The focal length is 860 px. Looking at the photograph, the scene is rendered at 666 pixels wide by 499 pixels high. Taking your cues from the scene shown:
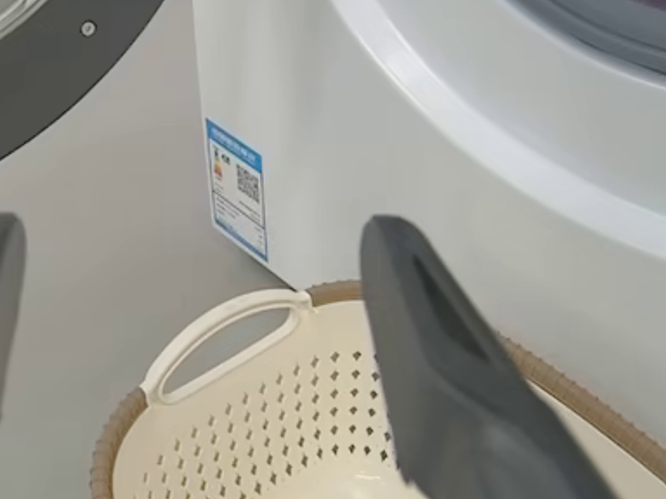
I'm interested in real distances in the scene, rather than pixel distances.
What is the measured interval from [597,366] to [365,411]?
0.140 metres

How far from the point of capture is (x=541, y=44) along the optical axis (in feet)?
1.378

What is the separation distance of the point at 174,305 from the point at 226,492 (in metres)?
0.185

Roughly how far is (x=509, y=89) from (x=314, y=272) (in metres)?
0.230

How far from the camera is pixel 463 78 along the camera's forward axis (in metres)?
0.461

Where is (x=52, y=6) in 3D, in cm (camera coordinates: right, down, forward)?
(-13.7, -11.9, 39.3)

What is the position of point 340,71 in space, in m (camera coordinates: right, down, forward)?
(0.005, -0.103, 0.498)

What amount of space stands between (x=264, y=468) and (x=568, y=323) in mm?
198

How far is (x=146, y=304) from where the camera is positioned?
0.672 meters

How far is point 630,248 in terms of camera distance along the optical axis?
0.423m

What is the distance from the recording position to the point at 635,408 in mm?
471

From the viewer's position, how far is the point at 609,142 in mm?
424

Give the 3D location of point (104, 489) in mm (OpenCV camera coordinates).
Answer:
(-105, 110, 401)

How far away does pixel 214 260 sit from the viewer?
711 millimetres

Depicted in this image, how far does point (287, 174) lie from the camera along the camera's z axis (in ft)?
1.941

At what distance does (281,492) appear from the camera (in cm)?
55.1

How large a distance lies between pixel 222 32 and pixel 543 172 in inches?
9.13
